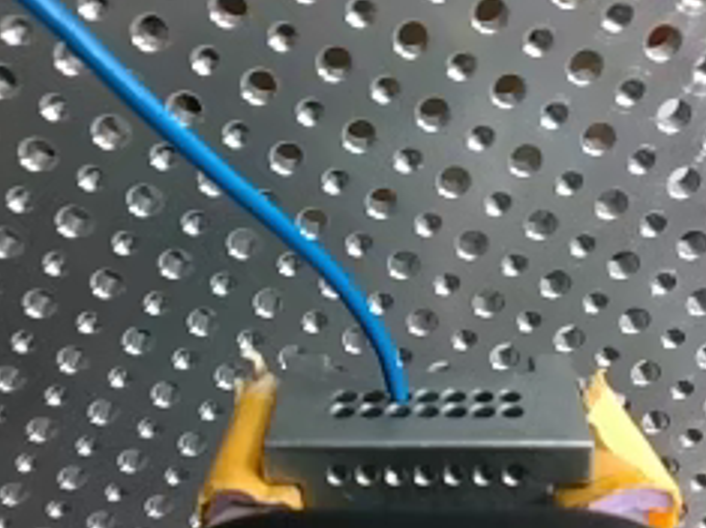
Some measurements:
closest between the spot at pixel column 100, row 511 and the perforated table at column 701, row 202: the perforated table at column 701, row 202
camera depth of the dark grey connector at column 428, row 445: 0.111 meters
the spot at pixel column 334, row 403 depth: 0.121 meters
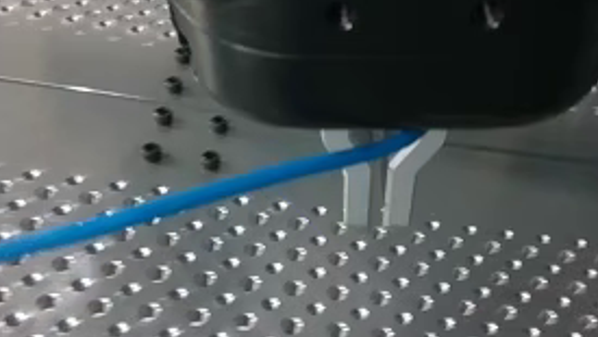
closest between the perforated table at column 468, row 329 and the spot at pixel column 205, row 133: the perforated table at column 468, row 329
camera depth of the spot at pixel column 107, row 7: 0.442 meters
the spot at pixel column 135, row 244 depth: 0.303 meters
